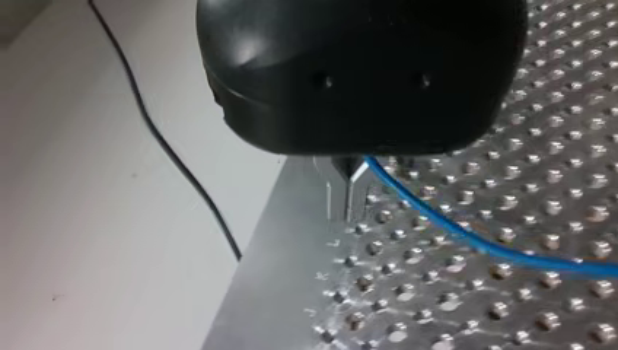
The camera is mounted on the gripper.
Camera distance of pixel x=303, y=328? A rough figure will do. I'd say 22 cm.
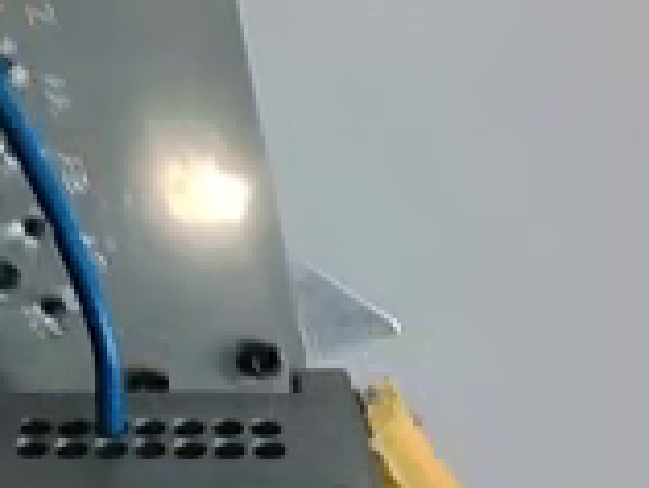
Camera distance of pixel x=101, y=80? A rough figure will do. I'd say 30 cm.
